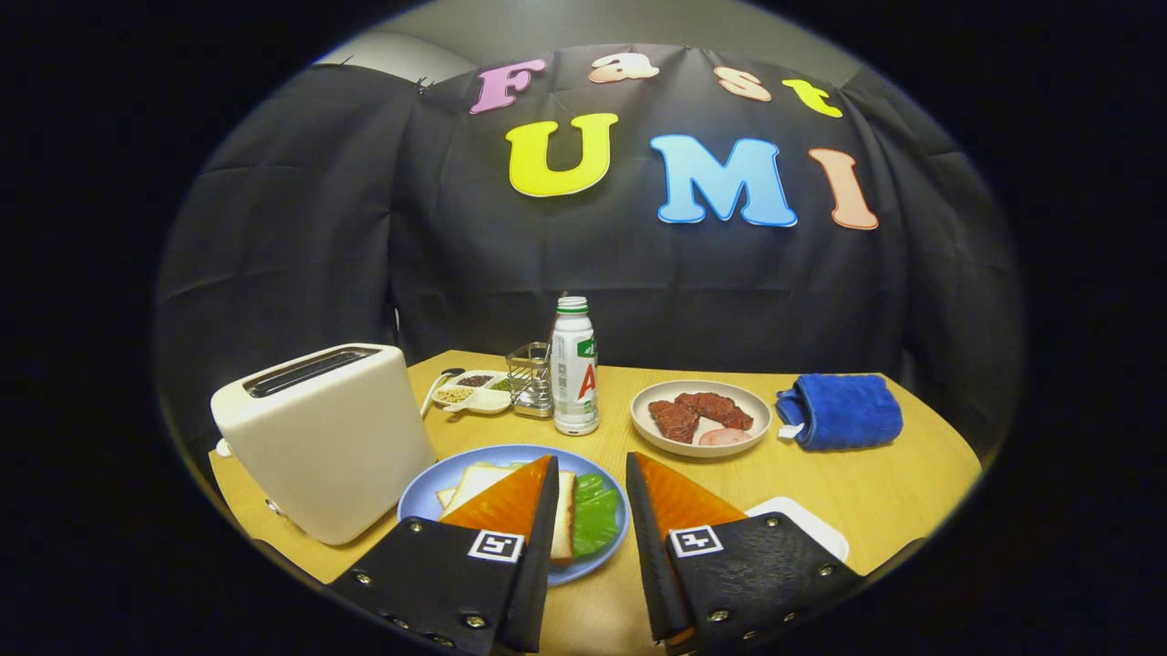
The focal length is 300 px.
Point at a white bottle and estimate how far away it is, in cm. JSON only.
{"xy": [574, 369], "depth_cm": 37.7}
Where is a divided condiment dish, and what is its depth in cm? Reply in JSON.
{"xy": [469, 390], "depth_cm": 50.4}
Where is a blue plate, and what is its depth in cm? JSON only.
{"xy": [415, 497], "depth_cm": 20.6}
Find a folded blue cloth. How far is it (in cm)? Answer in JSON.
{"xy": [843, 410], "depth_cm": 28.4}
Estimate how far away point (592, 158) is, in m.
0.61
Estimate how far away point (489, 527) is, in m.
0.08
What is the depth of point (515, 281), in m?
0.72
